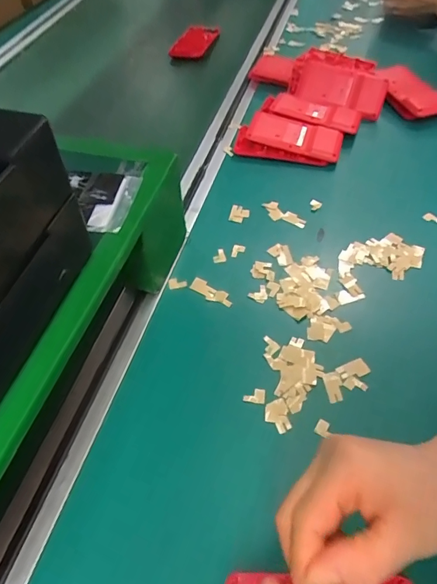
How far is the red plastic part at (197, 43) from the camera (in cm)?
80.9
